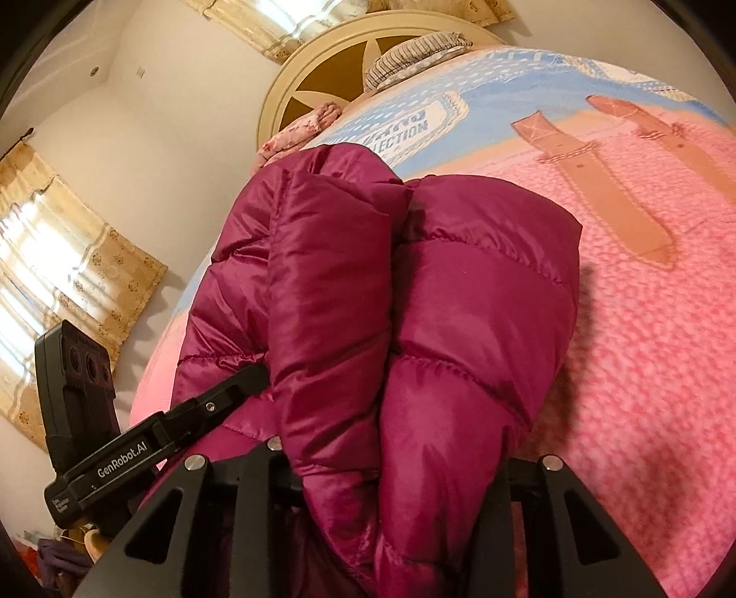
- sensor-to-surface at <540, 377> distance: 7.3 centimeters
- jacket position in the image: <460, 299>
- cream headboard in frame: Yes
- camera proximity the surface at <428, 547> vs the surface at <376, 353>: The surface at <428, 547>
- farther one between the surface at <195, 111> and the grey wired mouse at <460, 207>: Grey wired mouse not visible
